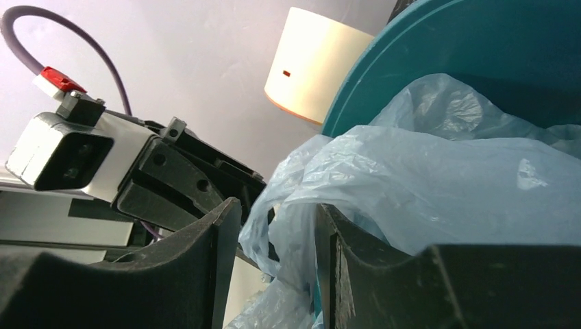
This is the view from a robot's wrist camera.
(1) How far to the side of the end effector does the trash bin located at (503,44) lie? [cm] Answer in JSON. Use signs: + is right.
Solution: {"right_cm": 13.3}
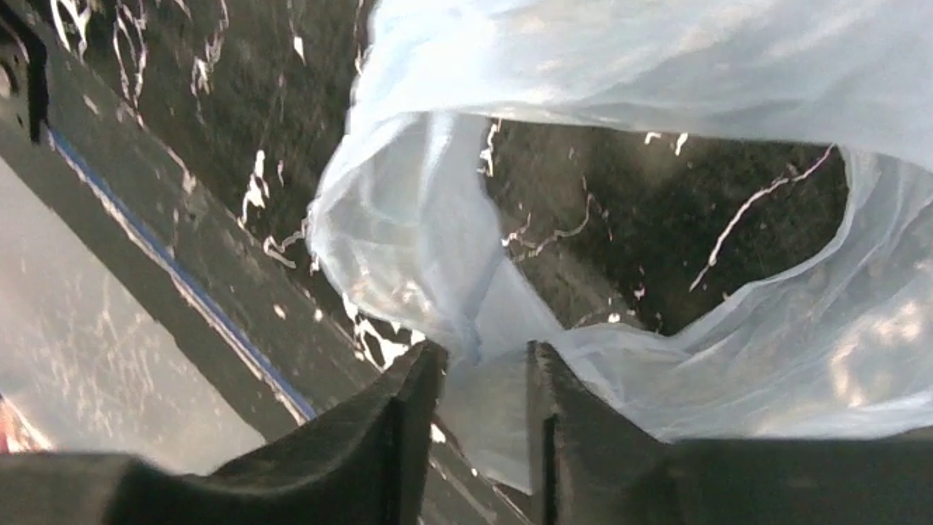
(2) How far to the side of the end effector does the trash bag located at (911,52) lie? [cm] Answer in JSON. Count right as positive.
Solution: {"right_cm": 9.0}
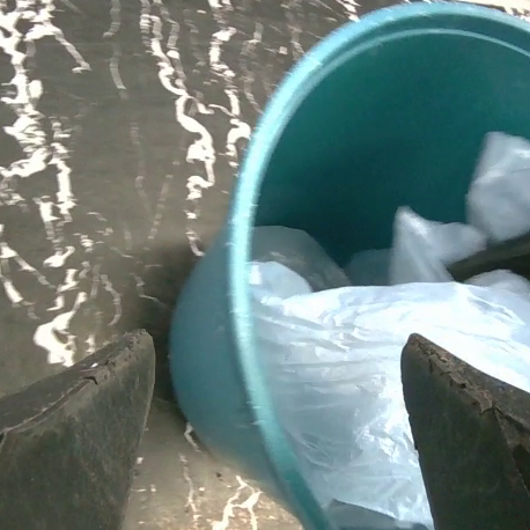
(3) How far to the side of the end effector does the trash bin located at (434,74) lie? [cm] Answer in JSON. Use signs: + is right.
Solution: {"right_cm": 7.3}
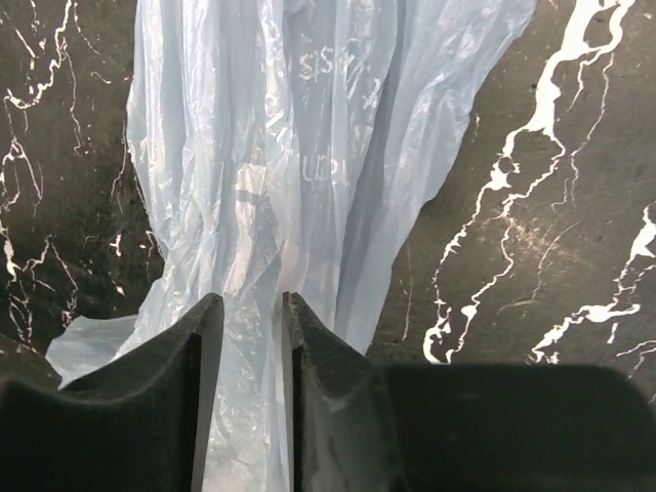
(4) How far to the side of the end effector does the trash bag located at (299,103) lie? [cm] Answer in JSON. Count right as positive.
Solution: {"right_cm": 1.8}
